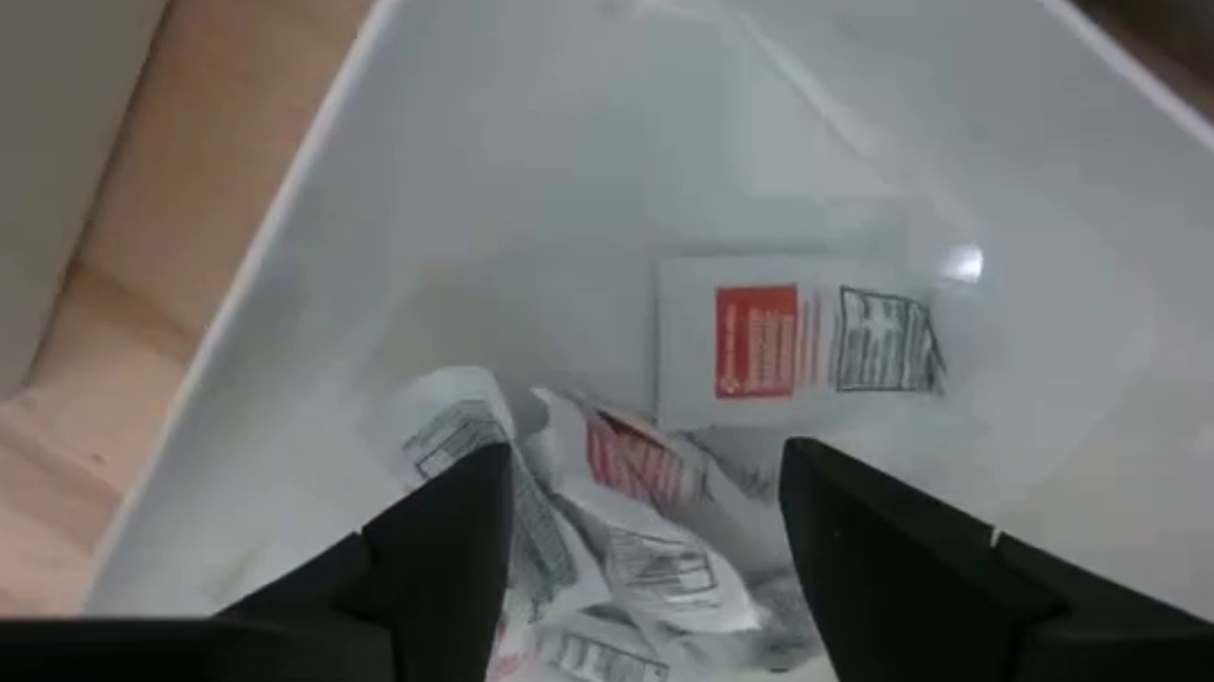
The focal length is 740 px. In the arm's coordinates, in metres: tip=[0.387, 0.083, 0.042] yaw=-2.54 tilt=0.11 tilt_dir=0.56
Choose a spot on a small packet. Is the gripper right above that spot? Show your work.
Small packet: pixel (790, 330)
Going straight down, the gripper lands at: (651, 373)
Offset right in the image ≈ 0.026 m
Offset up in the image ≈ 0.010 m
Image right, in the arm's axes = (cos(yaw), sin(yaw)) = (cos(-2.54), sin(-2.54)) = (-0.824, -0.566)
Image up, in the arm's axes = (-sin(yaw), cos(yaw)) = (0.566, -0.824)
Move = offset right · image right + offset up · image up = 0.026 · (-0.824, -0.566) + 0.010 · (0.566, -0.824) = (-0.016, -0.023) m
New position = tip + move = (0.387, 0.083) + (-0.016, -0.023) = (0.371, 0.060) m
Length of the move = √((-0.016)² + (-0.023)²) = 0.028 m
Lined up (within 0.02 m)? 0.028 ≥ 0.02, so no
